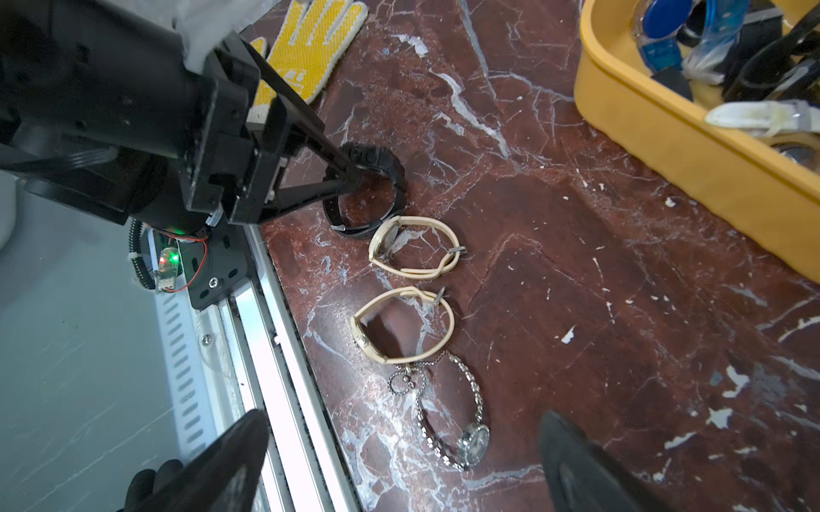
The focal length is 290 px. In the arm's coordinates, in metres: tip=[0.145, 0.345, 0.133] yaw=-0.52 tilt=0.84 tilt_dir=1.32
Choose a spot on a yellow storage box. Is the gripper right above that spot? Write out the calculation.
Yellow storage box: at (741, 166)
Spot straight below the gripper: (450, 392)
Error right in the image ~ 0.163 m
Error up in the image ~ 0.112 m
Image right, in the arm's axes = (cos(yaw), sin(yaw)) = (cos(-0.52), sin(-0.52)) = (0.868, -0.497)
Image up, in the arm's axes = (-sin(yaw), cos(yaw)) = (0.497, 0.868)
Move = error right * image right + error up * image up = 0.163 * (0.868, -0.497) + 0.112 * (0.497, 0.868) = (0.197, 0.016) m
Target = tip + move = (0.145, 0.345) + (0.197, 0.016) = (0.342, 0.361) m
Distance to move = sqrt(0.197**2 + 0.016**2) = 0.198 m
Lined up (within 0.02 m)? 0.198 >= 0.02, so no
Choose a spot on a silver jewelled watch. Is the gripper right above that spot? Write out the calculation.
Silver jewelled watch: at (465, 455)
Spot straight below the gripper: (450, 392)
Error right in the image ~ 0.009 m
Error up in the image ~ -0.035 m
Image right, in the arm's axes = (cos(yaw), sin(yaw)) = (cos(-0.52), sin(-0.52)) = (0.868, -0.497)
Image up, in the arm's axes = (-sin(yaw), cos(yaw)) = (0.497, 0.868)
Move = error right * image right + error up * image up = 0.009 * (0.868, -0.497) + (-0.035) * (0.497, 0.868) = (-0.010, -0.035) m
Target = tip + move = (0.145, 0.345) + (-0.010, -0.035) = (0.135, 0.310) m
Distance to move = sqrt((-0.010)**2 + (-0.035)**2) = 0.036 m
Lined up (within 0.02 m)? 0.036 >= 0.02, so no
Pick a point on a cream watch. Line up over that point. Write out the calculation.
Cream watch: at (402, 292)
Spot straight below the gripper: (450, 392)
Error right in the image ~ -0.032 m
Error up in the image ~ 0.067 m
Image right, in the arm's axes = (cos(yaw), sin(yaw)) = (cos(-0.52), sin(-0.52)) = (0.868, -0.497)
Image up, in the arm's axes = (-sin(yaw), cos(yaw)) = (0.497, 0.868)
Move = error right * image right + error up * image up = -0.032 * (0.868, -0.497) + 0.067 * (0.497, 0.868) = (0.006, 0.074) m
Target = tip + move = (0.145, 0.345) + (0.006, 0.074) = (0.151, 0.419) m
Distance to move = sqrt(0.006**2 + 0.074**2) = 0.074 m
Lined up before the move (within 0.02 m)? 0.074 >= 0.02, so no
